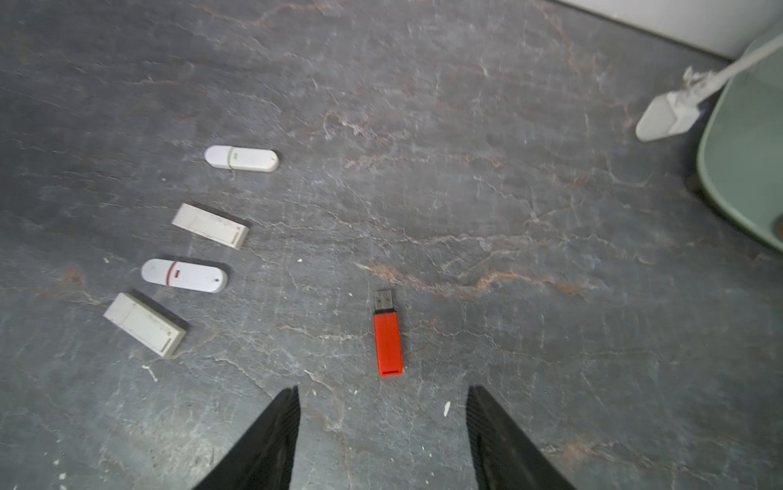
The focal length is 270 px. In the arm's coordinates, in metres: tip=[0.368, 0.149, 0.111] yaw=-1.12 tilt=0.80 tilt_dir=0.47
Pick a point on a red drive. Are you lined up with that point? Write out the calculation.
Red drive: at (388, 343)
Where the gripper would land if lowered vertically: (387, 373)
Gap right in the picture ~ 0.000 m
Gap up in the picture ~ 0.019 m
Picture right, in the arm's axes = (cos(yaw), sin(yaw)) = (cos(-1.12), sin(-1.12)) = (0.436, -0.900)
Picture up, in the arm's axes = (-sin(yaw), cos(yaw)) = (0.900, 0.436)
Move = gap right * picture right + gap up * picture up = 0.000 * (0.436, -0.900) + 0.019 * (0.900, 0.436) = (0.017, 0.008) m
Target = tip + move = (0.368, 0.149) + (0.017, 0.008) = (0.385, 0.157) m
Distance to move = sqrt(0.017**2 + 0.008**2) = 0.019 m
Lined up (within 0.02 m)? 0.019 < 0.02, so yes
